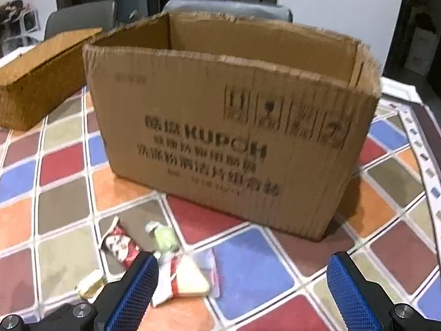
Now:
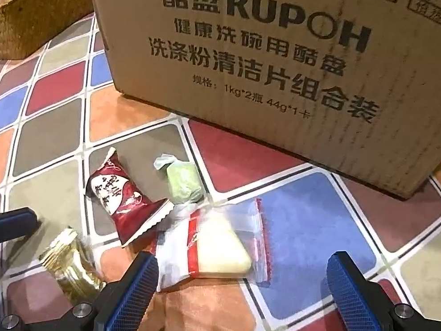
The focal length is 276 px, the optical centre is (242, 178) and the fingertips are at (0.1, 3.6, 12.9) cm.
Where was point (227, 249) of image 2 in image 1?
[195, 278]
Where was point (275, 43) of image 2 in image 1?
[215, 154]
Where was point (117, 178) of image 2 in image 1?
[124, 237]
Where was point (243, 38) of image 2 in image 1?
[196, 150]
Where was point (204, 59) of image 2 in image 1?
[174, 161]
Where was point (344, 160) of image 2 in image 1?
[268, 219]
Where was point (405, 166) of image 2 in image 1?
[307, 220]
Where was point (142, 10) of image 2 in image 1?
[131, 127]
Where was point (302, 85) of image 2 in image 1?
[233, 177]
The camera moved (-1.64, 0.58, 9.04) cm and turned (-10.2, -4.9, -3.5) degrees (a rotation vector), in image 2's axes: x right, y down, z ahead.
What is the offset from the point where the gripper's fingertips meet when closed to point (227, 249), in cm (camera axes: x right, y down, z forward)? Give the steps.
Same point in image 1: (195, 278)
Lens distortion: too large to triangulate
Estimated depth ≈ 12.8 cm
Right of the camera = (x − centre x) × depth / focal length = (227 − 242) × 12.8 / 276 = -0.7 cm
Down from the camera = (y − centre y) × depth / focal length = (249 − 178) × 12.8 / 276 = 3.3 cm
Offset = (right, down, depth) − fingertips = (-0.7, 3.3, 12.8) − (0.1, 3.6, 12.9) = (-0.8, -0.3, -0.1) cm
Would closing now pinch that exact spot? yes
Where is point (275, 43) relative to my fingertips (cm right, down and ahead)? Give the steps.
Same point in image 1: (215, 154)
Lens distortion: too large to triangulate
Estimated depth ≈ 11.5 cm
Right of the camera ≈ 1.5 cm
Down from the camera ≈ -6.2 cm
Offset = (right, down, depth) − fingertips = (1.5, -6.2, 11.5) − (0.1, 3.6, 12.9) = (1.4, -9.8, -1.4) cm
Would closing now pinch that exact spot? no
